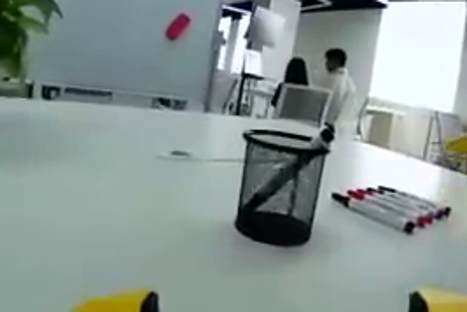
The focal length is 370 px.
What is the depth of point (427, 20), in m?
4.850
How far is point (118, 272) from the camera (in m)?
0.250
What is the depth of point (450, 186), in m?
0.719
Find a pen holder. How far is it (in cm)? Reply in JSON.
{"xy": [282, 165], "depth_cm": 33.8}
